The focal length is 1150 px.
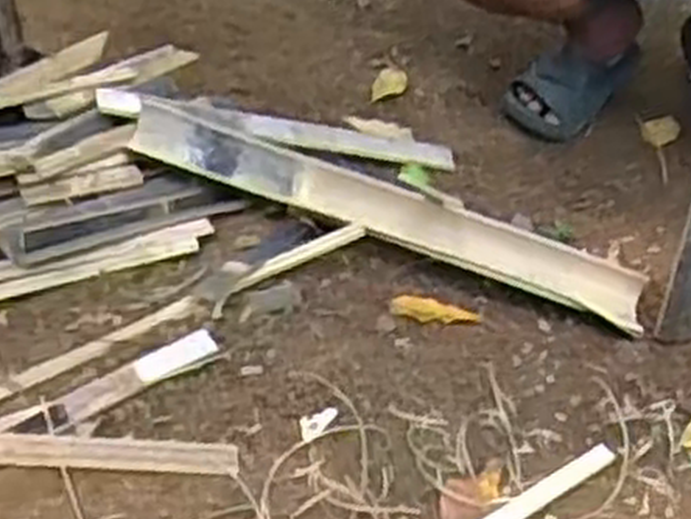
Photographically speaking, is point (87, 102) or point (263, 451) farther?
point (87, 102)

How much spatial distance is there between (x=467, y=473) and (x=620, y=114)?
2.734 feet

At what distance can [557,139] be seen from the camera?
65.83 inches

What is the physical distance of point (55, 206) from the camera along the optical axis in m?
1.191

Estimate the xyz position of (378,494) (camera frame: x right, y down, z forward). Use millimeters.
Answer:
(31, 216, 1042)

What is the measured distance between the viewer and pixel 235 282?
3.781 ft

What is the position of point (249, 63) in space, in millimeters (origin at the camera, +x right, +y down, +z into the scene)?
(-134, -273, 1626)

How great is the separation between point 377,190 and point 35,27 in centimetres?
65.1

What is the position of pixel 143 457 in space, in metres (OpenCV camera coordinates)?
(-0.178, 0.174, 1.003)

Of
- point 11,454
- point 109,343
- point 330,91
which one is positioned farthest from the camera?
point 330,91

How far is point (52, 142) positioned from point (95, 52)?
16.0 cm

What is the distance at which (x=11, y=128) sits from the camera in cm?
124.3

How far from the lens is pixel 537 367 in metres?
1.229

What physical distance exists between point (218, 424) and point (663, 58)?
1111 millimetres

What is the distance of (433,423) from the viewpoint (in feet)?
3.679

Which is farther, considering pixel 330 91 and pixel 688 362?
pixel 330 91

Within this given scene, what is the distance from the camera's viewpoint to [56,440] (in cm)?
100.1

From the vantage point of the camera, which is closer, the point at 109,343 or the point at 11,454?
the point at 11,454

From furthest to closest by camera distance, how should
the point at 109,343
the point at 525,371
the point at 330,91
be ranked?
the point at 330,91, the point at 525,371, the point at 109,343

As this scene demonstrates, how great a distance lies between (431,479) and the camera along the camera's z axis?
3.508 feet

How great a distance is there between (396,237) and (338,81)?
44.4cm

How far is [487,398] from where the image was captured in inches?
46.13

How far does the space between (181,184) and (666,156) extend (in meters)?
0.809
